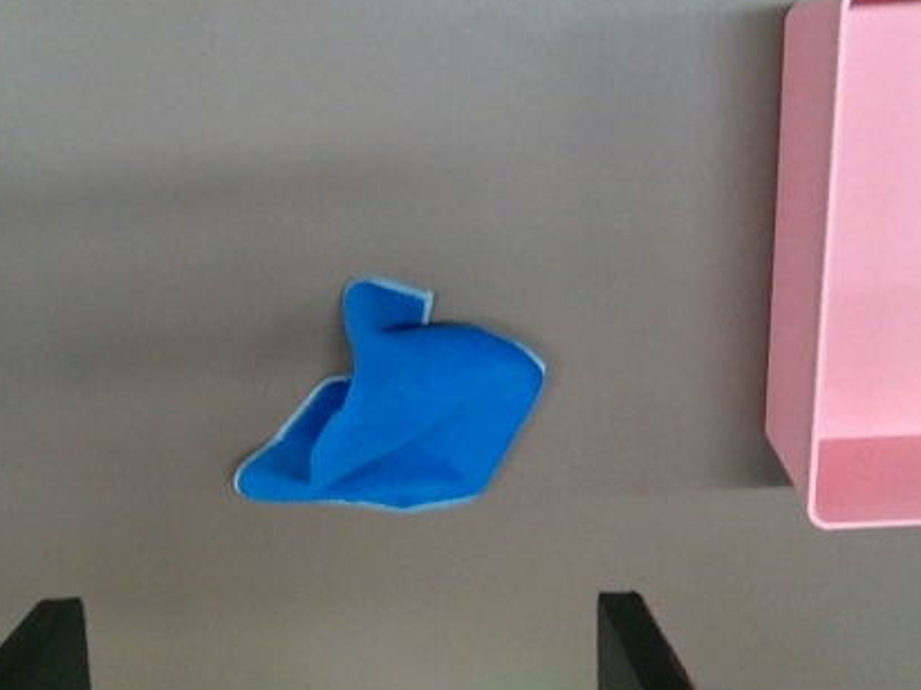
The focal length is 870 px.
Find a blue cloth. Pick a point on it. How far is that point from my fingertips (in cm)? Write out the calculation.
Where the fingertips would meet: pixel (347, 608), depth ≈ 16.4 cm
Blue cloth: pixel (411, 433), depth ≈ 60.0 cm
Forward = object depth - fingertip depth = 60.0 - 16.4 = 43.6 cm
Right of the fingertips ≈ 1.6 cm
Down from the fingertips ≈ 3.8 cm
Distance = sqrt(forward^2 + right^2 + down^2) = sqrt(43.6^2 + 1.6^2 + 3.8^2) = 43.8 cm
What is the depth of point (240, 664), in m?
0.699
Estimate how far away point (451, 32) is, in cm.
55.0
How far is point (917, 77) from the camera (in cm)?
54.6
